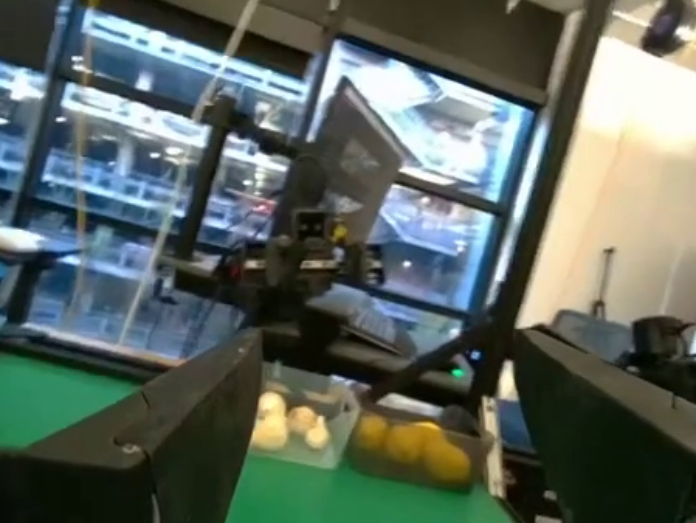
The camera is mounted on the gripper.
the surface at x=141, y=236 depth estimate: 3.2 m
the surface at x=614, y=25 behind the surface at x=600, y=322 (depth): 0.7 m
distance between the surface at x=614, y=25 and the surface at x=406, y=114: 1.4 m
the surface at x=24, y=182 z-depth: 3.1 m
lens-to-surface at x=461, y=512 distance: 0.6 m
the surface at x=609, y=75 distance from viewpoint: 3.2 m
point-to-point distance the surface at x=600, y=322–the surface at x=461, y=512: 2.2 m
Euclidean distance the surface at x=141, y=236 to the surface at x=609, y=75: 3.2 m
